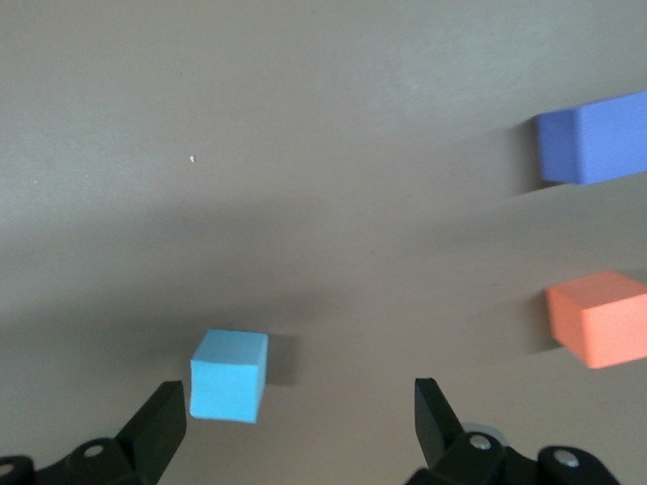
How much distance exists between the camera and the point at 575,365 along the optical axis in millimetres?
411

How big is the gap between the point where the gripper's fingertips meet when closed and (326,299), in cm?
23.0

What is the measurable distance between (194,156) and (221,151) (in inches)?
1.01

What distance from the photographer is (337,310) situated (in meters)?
0.396

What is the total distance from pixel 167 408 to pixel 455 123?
0.323 meters

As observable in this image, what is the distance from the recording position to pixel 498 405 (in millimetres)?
423

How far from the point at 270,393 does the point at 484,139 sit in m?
0.333

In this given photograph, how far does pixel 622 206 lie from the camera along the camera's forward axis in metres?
0.369

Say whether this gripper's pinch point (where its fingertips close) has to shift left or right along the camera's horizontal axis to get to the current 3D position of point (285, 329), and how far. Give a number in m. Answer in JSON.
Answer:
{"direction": "left", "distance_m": 0.031}

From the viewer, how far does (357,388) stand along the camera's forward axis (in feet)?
1.371

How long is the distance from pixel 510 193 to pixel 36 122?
1.430 feet

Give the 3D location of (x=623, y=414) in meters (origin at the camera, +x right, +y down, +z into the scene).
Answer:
(0.327, 0.188, 0.426)

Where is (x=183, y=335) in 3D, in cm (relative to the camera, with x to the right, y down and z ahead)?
(-14.5, 9.4, 39.8)

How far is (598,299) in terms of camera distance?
34.8 centimetres

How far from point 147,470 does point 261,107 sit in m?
0.299

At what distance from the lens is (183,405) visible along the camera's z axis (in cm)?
14.8

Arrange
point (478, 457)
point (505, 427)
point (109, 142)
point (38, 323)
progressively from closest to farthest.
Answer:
point (478, 457) < point (109, 142) < point (38, 323) < point (505, 427)

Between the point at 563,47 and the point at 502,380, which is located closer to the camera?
the point at 563,47

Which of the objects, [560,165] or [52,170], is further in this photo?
[52,170]

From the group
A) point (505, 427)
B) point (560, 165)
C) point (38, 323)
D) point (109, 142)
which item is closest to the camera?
point (560, 165)

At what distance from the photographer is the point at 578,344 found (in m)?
0.353

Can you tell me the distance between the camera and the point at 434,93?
1.132 ft

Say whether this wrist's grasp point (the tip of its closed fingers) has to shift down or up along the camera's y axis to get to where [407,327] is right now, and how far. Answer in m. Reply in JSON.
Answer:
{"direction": "down", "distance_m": 0.026}

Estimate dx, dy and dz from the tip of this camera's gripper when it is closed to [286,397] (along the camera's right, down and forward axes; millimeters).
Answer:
(-32, 106, 256)

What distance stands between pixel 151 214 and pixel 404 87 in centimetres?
26.1

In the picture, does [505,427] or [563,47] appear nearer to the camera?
[563,47]

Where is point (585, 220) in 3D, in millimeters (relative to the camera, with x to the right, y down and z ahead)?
(250, -22, 373)
